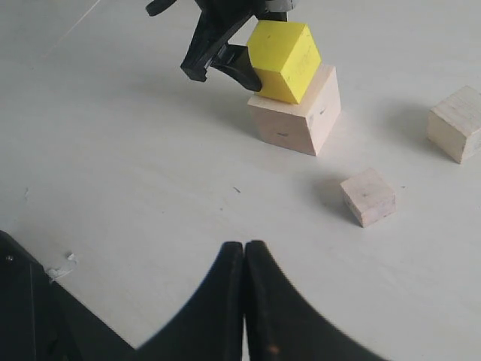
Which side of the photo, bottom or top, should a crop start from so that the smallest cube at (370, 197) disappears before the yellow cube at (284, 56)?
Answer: bottom
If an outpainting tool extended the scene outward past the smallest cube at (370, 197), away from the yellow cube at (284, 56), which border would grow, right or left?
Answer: right
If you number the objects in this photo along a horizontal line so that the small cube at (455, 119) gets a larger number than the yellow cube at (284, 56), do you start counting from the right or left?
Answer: left
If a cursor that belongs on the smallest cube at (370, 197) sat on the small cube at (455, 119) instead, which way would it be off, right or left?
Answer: right
